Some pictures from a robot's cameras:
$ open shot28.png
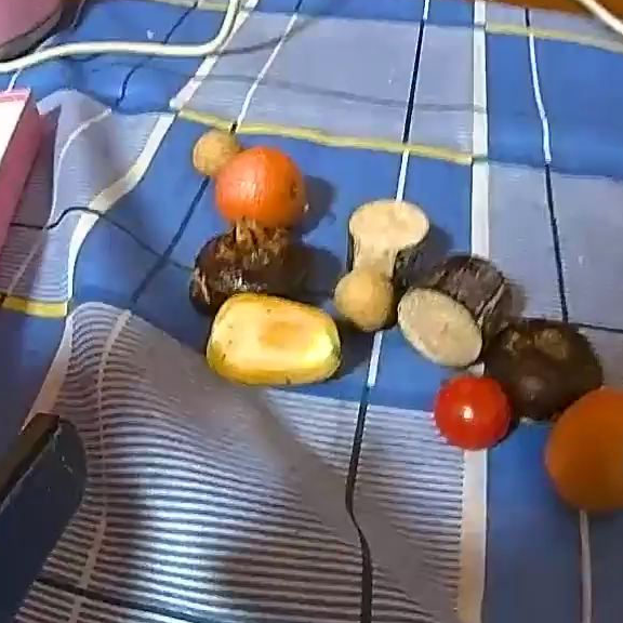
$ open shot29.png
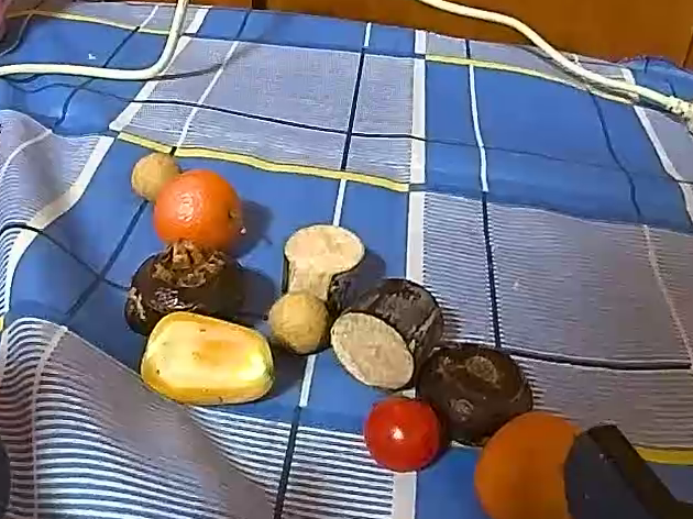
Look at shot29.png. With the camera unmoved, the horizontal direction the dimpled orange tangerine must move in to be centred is right.
